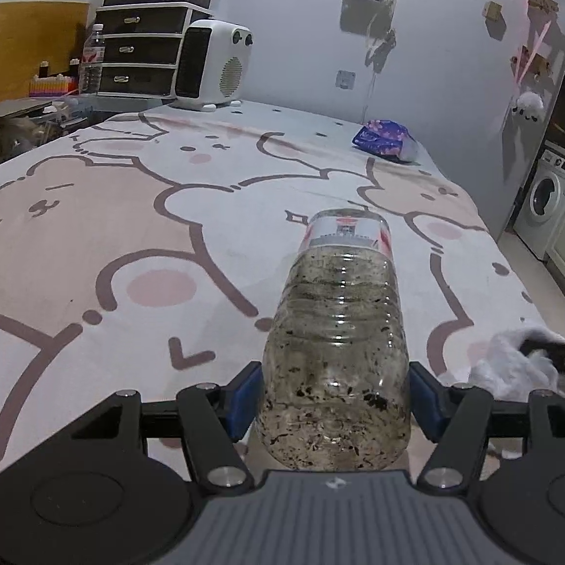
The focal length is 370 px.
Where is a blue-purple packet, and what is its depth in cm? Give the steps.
Location: (385, 136)
Edges: (359, 129), (419, 151)
Apparent span = sqrt((419 - 359)^2 + (151 - 129)^2) = 64 px
Real span: about 13.3 cm
Distance = focal length * real span / apparent span = 370 * 13.3 / 64 = 76.9 cm
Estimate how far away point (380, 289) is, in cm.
15.3
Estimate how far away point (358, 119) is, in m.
1.076
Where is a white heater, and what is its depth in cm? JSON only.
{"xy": [213, 66], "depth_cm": 72.3}
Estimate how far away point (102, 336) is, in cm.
18.1
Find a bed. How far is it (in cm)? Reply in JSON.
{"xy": [89, 246], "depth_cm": 24.6}
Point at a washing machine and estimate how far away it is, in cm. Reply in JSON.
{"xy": [550, 191], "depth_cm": 254.6}
